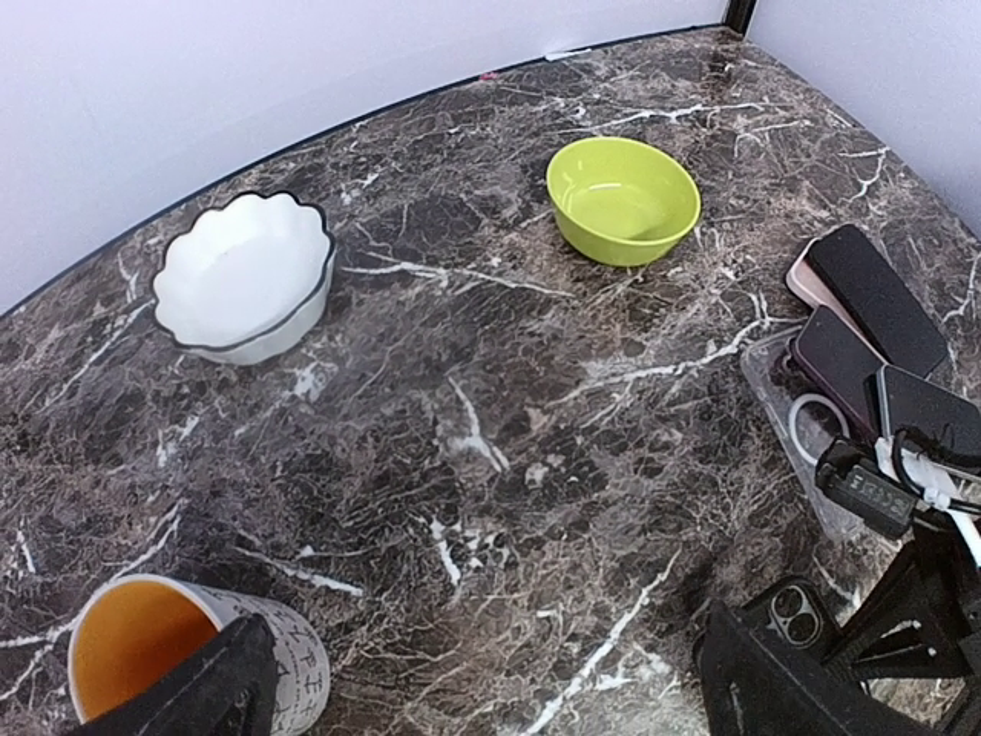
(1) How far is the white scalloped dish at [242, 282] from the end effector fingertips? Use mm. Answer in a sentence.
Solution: Right now, the white scalloped dish at [242, 282] is 350 millimetres from the gripper tips.
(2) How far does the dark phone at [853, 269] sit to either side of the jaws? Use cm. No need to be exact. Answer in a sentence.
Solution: Measured sideways from the fingers, the position of the dark phone at [853, 269] is 31 centimetres to the right.
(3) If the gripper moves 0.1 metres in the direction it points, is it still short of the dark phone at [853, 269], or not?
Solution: yep
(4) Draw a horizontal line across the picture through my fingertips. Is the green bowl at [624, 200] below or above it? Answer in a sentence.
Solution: The green bowl at [624, 200] appears above the fingertips in the picture.
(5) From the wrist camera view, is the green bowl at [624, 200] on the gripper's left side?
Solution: nope
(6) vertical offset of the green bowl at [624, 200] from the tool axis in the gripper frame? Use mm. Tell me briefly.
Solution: It's 51 millimetres up.
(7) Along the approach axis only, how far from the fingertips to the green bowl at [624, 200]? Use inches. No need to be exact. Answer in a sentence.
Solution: Measured along the approach axis, the fingertips are short of the green bowl at [624, 200] by 14 inches.
